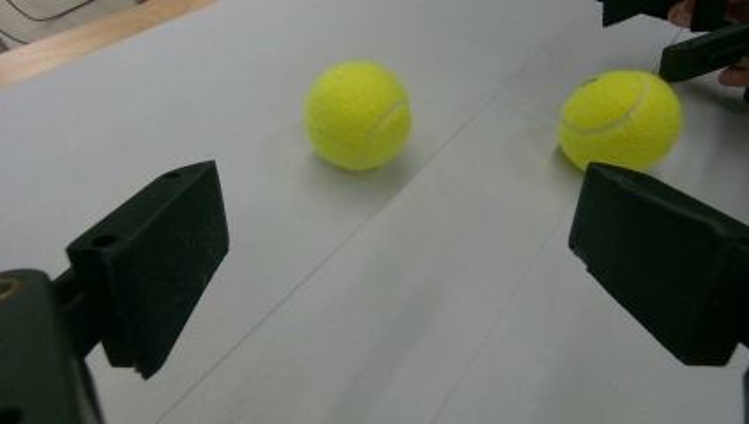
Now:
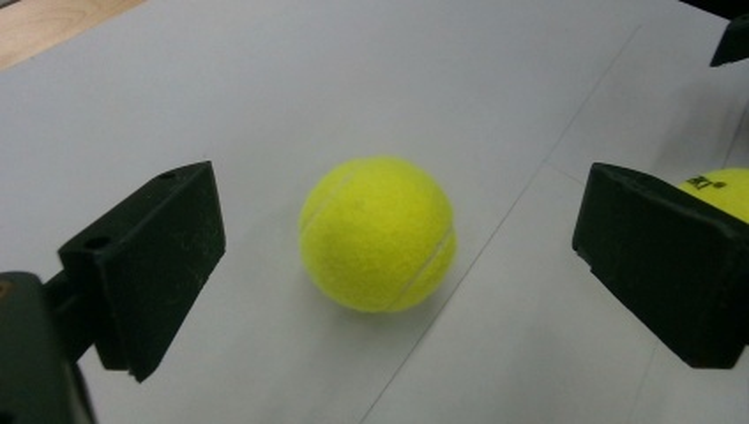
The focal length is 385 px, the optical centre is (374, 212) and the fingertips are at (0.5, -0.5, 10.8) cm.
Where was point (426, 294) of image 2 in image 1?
[392, 152]
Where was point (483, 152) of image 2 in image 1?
[443, 94]
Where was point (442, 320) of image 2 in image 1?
[408, 188]
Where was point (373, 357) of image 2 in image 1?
[356, 203]
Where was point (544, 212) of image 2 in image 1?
[490, 129]
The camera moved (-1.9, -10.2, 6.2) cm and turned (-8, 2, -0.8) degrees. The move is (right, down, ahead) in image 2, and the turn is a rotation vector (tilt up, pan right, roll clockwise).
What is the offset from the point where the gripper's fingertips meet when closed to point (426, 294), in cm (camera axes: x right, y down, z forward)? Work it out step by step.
Same point in image 1: (392, 152)
Lens distortion: small
Without the rotation = (392, 152) rotated by (8, -2, 0.8) degrees = (380, 96)
Parallax in y = 96 - 294 = -198 px
Pixels from centre = 96 - 212 = -116 px
Depth = (focal length × move down - pixels from centre × move ahead) / parallax = (385 × (-10.2) - (-116) × 6.2) / (-198) = (-3927 - (-719.2)) / (-198) = -3207.8 / (-198) = 16.2 cm
Right of the camera = (x - centre x) × depth / focal length = (426 - 374) × 16.2 / 385 = 2.2 cm
Down from the camera = (y - centre y) × depth / focal length = (294 - 212) × 16.2 / 385 = 3.5 cm
From the fingertips = (right, down, depth) - fingertips = (2.2, 3.5, 16.2) - (0.5, -0.5, 10.8) = (1.7, 4.0, 5.4) cm
Is that point where the fingertips would close? no
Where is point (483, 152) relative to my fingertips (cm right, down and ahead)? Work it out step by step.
Same point in image 1: (443, 94)
Lens distortion: small
Without the rotation = (443, 94) rotated by (8, -2, 0.8) degrees = (435, 34)
Parallax in y = 34 - 152 = -118 px
Pixels from centre = 34 - 212 = -178 px
Depth = (focal length × move down - pixels from centre × move ahead) / parallax = (385 × (-10.2) - (-178) × 6.2) / (-118) = (-3927 - (-1103.6)) / (-118) = -2823.4 / (-118) = 23.9 cm
Right of the camera = (x - centre x) × depth / focal length = (483 - 374) × 23.9 / 385 = 6.8 cm
Down from the camera = (y - centre y) × depth / focal length = (152 - 212) × 23.9 / 385 = -3.7 cm
From the fingertips = (right, down, depth) - fingertips = (6.8, -3.7, 23.9) - (0.5, -0.5, 10.8) = (6.3, -3.2, 13.1) cm
Is that point where the fingertips would close? no
